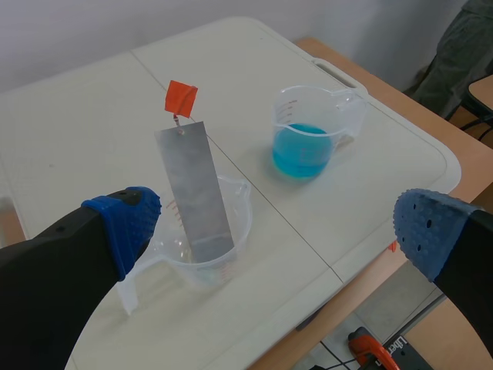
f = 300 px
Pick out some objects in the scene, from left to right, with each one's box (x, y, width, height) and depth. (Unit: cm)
- clear plastic measuring cup: [116, 176, 137, 138]; 31.5 cm
- metal plate: [156, 122, 77, 141]; 27.0 cm
- orange tape: [165, 80, 33, 38]; 23.0 cm
- blue liquid: [273, 123, 60, 55]; 35.5 cm
- clear plastic measuring cup: [273, 86, 93, 92]; 41.0 cm

